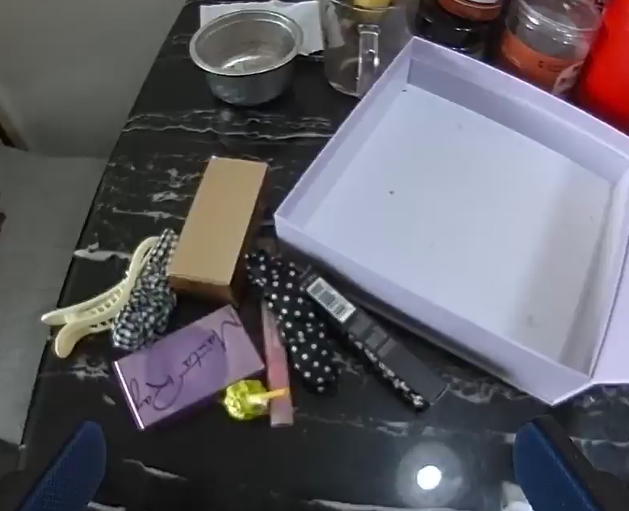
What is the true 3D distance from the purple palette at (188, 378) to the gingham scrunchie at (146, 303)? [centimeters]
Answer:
5.9 cm.
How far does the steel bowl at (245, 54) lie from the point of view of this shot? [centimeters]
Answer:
45.2 cm.
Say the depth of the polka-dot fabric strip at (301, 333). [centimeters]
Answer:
30.4 cm.
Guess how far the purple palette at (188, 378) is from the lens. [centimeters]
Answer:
30.1 cm.
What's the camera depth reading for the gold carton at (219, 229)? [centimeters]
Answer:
32.8 cm.
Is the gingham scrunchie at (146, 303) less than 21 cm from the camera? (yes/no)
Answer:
No.
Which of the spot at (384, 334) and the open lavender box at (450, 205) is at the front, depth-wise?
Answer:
The spot at (384, 334).
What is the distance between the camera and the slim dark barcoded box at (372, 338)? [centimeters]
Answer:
30.3 cm.
